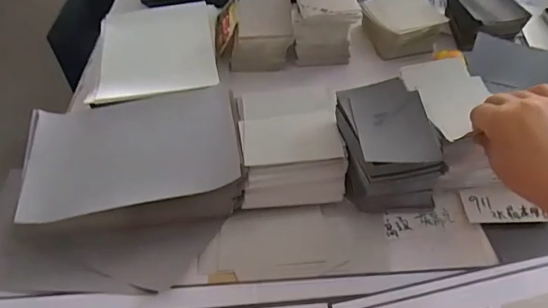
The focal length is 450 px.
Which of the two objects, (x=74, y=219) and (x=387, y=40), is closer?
(x=74, y=219)

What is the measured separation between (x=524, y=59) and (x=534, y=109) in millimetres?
233

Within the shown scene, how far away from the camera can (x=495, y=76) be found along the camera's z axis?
57.1 cm

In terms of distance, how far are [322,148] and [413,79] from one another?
0.470 ft

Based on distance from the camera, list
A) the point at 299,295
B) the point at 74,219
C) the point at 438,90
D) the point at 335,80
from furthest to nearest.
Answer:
the point at 335,80, the point at 438,90, the point at 74,219, the point at 299,295

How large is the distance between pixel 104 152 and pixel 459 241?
423 millimetres

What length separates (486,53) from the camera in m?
0.58

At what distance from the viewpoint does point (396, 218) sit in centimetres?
49.1

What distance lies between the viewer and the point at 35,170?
516 millimetres

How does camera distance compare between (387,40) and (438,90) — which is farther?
(387,40)

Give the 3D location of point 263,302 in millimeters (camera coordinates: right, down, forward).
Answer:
(-10, 140, 426)

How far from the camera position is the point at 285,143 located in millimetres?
527

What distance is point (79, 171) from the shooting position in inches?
21.32

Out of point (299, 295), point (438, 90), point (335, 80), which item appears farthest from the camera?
point (335, 80)

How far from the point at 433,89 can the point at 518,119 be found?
164 millimetres

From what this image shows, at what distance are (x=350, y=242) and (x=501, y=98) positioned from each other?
20.3 cm

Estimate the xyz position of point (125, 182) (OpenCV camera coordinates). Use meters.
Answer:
(-0.176, 0.034, 0.552)

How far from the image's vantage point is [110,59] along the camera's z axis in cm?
68.2

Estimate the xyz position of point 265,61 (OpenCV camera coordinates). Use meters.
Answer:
(-0.012, -0.139, 0.691)

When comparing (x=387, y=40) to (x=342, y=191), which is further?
(x=387, y=40)

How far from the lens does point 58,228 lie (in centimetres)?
47.4

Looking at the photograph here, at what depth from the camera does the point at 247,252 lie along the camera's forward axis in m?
0.47

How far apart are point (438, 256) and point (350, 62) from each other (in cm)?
35.4
